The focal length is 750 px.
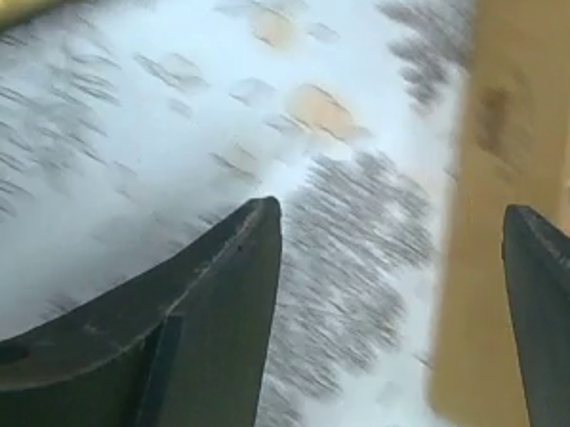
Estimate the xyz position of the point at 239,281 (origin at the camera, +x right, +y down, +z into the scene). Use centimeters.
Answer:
(-0.7, 1.0, 11.8)

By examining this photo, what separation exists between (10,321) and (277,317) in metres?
0.066

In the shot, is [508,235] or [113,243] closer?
[508,235]

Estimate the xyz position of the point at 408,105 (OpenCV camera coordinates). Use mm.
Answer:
(36, -31, 215)

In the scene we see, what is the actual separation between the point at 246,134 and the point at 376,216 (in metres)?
0.047

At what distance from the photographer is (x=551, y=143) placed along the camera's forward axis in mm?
185

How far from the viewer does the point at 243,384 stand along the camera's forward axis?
123 millimetres

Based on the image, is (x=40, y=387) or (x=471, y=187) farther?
(x=471, y=187)

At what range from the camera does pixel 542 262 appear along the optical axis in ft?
0.355

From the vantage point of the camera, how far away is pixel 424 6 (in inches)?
8.35

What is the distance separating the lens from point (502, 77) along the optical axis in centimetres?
20.4

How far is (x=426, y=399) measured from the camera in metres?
0.236

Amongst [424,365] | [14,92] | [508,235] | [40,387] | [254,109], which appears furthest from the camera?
[424,365]

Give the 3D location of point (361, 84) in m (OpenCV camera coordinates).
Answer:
(0.022, -0.036, 0.208)

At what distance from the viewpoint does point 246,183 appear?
20.0 centimetres

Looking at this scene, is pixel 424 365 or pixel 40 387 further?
pixel 424 365

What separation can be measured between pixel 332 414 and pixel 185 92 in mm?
101

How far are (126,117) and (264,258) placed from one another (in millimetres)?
65

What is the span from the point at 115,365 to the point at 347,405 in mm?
159

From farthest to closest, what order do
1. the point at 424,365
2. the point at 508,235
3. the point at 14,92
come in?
the point at 424,365 > the point at 14,92 > the point at 508,235

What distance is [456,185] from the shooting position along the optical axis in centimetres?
22.3

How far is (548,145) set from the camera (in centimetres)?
18.6

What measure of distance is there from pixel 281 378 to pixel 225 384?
4.10 inches
